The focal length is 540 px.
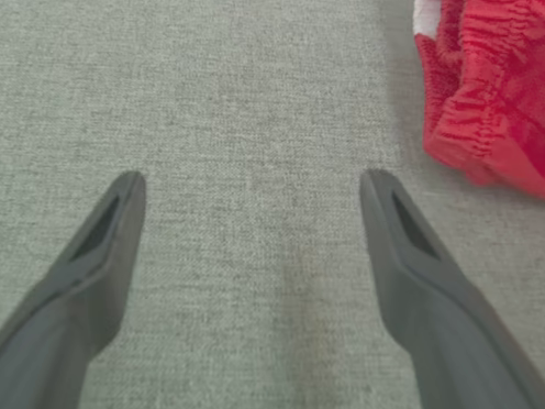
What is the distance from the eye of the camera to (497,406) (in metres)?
0.066

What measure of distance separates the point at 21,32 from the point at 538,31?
0.601 ft

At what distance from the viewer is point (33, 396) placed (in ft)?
0.213

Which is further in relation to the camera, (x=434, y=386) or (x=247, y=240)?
(x=247, y=240)

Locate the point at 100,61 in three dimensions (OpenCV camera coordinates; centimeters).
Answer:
(-6.5, -5.5, 19.6)

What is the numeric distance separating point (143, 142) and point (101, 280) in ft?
0.325

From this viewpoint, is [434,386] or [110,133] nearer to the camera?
[434,386]

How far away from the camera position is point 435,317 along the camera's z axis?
0.078 metres

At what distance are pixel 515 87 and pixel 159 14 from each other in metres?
0.141

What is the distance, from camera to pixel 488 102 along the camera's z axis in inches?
6.26

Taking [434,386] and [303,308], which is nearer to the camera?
[434,386]

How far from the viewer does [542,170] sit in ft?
0.554

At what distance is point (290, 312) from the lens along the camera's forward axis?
14.8 centimetres

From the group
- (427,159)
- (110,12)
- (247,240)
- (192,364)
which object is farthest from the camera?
(110,12)

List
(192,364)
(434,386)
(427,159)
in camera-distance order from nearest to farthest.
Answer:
(434,386) → (192,364) → (427,159)

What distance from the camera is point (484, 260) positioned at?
166 millimetres

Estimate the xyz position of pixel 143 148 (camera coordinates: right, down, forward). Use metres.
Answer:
(-0.042, -0.018, 0.172)

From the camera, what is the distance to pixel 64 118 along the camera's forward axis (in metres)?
0.176

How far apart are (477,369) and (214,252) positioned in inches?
3.73

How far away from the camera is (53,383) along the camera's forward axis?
6.9cm

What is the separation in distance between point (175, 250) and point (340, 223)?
51 millimetres

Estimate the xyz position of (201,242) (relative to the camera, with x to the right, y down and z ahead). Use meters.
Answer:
(-0.021, 0.011, 0.155)

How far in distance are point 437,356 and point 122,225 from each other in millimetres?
55
